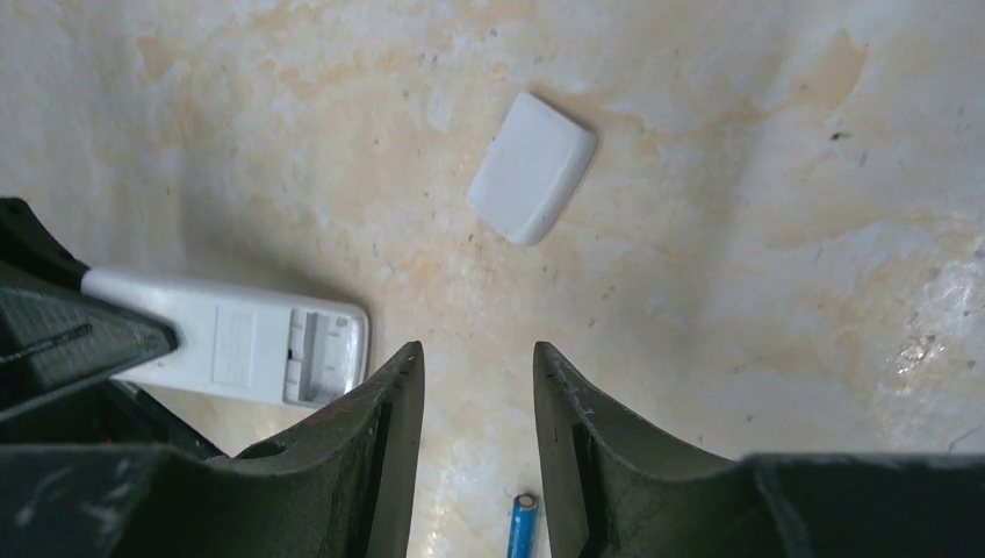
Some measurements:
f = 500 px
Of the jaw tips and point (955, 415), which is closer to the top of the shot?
the jaw tips
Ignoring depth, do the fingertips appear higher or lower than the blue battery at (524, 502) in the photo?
higher
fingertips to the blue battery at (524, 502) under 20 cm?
yes
